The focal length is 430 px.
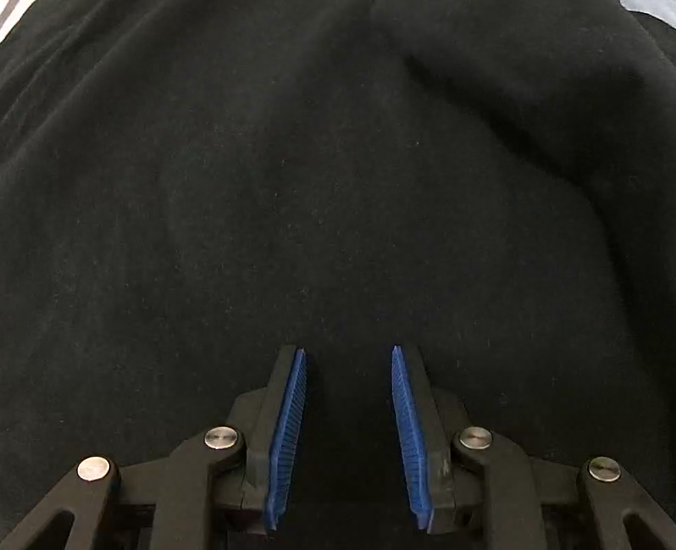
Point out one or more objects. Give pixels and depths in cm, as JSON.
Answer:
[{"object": "black T-shirt", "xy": [278, 127], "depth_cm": 15.8}]

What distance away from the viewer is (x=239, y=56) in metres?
0.18

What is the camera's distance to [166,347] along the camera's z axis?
0.446 ft

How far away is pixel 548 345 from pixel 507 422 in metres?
0.03

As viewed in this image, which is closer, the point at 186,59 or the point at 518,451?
the point at 518,451

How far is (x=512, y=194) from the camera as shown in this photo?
0.14 metres

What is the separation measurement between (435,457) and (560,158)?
4.31 inches

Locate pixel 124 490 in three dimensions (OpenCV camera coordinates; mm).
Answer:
(-38, 39, 65)

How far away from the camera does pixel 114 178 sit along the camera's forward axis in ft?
0.55

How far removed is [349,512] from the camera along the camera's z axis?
0.11 meters

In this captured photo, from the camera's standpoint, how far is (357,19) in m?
0.17

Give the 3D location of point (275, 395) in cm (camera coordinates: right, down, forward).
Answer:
(-1.4, 2.6, 9.1)

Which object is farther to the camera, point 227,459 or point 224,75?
point 224,75

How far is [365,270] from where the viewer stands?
13.5cm

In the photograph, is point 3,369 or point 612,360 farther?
point 3,369

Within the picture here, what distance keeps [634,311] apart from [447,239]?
67mm

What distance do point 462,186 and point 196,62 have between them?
0.454ft

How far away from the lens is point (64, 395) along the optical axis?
134mm
